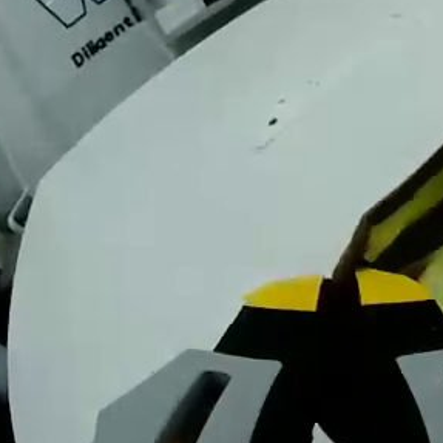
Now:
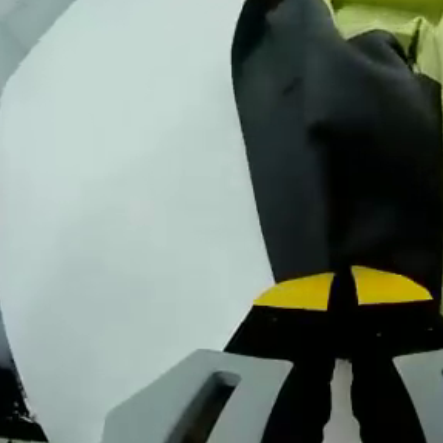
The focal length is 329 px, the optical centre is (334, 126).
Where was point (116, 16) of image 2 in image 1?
[150, 179]
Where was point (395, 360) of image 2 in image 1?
on the gripper
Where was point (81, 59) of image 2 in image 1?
[106, 232]
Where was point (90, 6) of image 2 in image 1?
[130, 130]
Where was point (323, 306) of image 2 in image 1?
on the gripper
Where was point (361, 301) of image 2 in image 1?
on the gripper
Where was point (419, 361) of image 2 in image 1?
on the gripper
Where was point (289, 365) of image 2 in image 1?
on the gripper
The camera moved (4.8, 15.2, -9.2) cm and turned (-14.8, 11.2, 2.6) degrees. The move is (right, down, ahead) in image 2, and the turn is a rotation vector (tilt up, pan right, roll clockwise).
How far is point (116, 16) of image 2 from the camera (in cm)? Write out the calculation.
Same point in image 1: (150, 179)
Lens distortion: too large to triangulate
Estimated depth ~ 38.4 cm
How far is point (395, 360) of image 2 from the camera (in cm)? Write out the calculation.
Same point in image 1: it moves with the camera, so can't triangulate
Estimated depth ~ 5.7 cm
